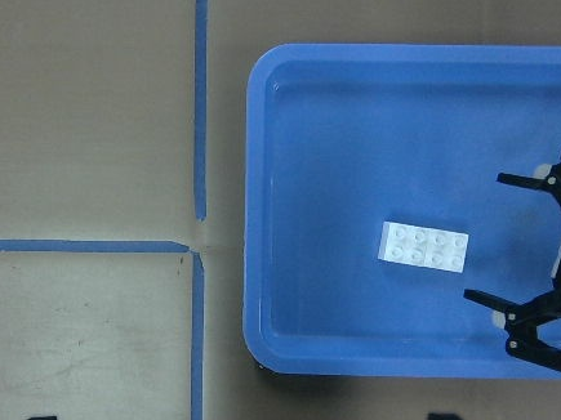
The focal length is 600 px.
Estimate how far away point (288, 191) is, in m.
0.51
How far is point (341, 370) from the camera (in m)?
0.48
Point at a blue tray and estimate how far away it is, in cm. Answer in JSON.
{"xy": [369, 134], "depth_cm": 50.7}
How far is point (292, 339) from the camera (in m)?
0.51
